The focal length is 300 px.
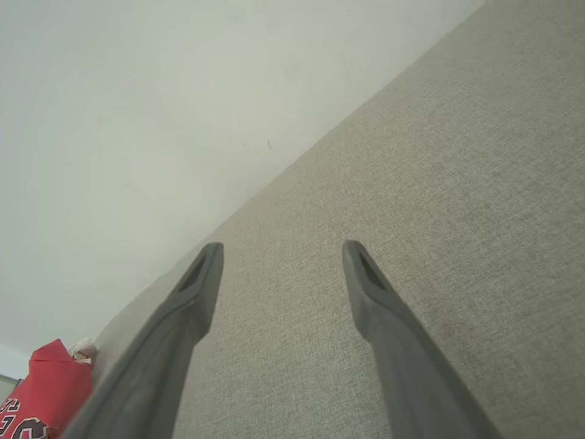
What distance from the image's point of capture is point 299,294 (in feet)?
0.762

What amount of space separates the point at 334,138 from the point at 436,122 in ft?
0.474

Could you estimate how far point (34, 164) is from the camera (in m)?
0.600

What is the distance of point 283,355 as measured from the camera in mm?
207

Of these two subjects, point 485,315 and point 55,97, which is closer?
point 485,315

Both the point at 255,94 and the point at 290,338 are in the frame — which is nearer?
the point at 290,338

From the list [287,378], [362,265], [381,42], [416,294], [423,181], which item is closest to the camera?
[362,265]

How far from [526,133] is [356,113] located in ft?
0.752

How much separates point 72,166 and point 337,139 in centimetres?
55.2

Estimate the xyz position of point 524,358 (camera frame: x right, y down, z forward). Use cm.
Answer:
(10.1, 6.0, 12.0)

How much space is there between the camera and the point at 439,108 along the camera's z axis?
262mm

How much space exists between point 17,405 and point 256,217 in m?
0.438

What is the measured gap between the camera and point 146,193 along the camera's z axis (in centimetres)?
63.9

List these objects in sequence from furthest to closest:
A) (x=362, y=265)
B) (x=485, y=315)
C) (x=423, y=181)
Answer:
(x=423, y=181)
(x=485, y=315)
(x=362, y=265)

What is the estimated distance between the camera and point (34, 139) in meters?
0.573

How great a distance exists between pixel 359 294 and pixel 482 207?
5.17 inches

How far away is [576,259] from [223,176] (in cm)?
57.2

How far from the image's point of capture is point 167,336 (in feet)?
0.238

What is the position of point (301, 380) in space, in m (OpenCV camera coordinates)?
(0.007, 0.105, 0.186)

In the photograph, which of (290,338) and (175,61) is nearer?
(290,338)

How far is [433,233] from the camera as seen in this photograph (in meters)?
0.185

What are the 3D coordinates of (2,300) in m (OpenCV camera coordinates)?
(-0.819, 0.225, 0.793)

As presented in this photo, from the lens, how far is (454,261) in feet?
0.545
